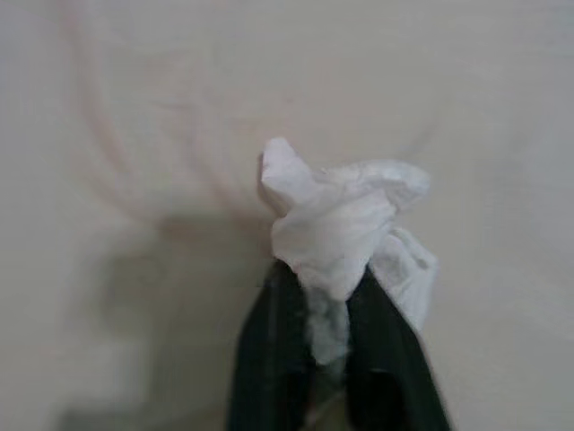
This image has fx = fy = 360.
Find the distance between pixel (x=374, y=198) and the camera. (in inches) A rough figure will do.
3
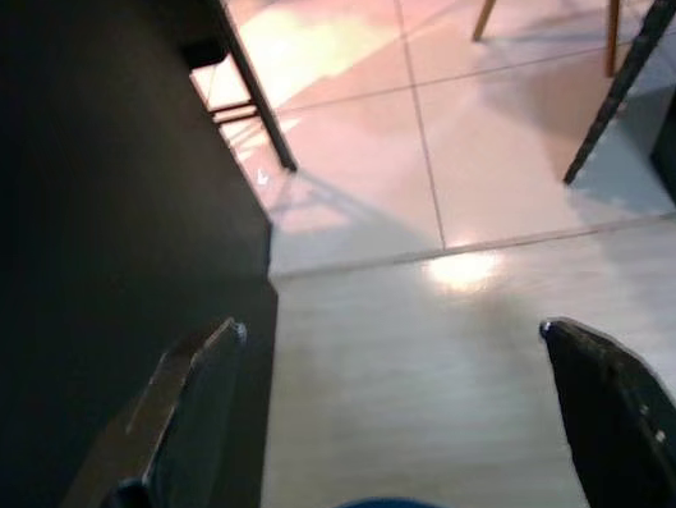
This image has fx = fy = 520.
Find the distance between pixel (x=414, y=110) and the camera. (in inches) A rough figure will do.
47
